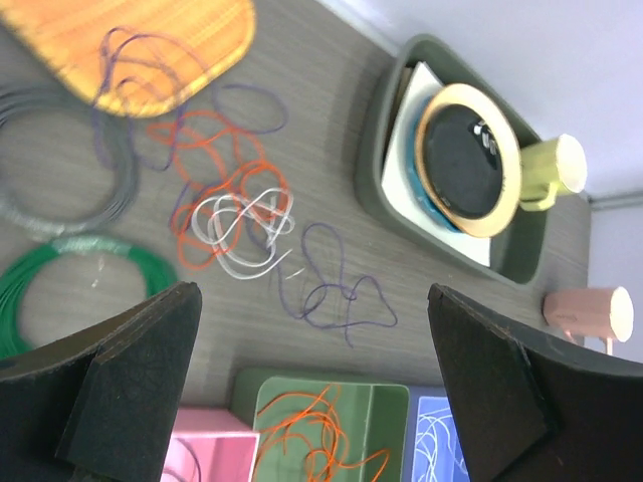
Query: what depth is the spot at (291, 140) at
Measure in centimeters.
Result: The spot at (291, 140) appears at a camera distance of 43.8 cm.
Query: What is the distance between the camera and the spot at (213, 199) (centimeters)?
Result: In this image, the depth of the spot at (213, 199) is roughly 38.3 cm.
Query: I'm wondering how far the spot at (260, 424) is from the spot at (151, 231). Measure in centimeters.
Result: As the crow flies, the spot at (151, 231) to the spot at (260, 424) is 21.4 cm.
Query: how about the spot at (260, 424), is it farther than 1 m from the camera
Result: no
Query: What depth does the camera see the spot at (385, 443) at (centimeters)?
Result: Seen from the camera, the spot at (385, 443) lies at a depth of 43.6 cm.
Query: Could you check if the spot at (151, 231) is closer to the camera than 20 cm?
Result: no
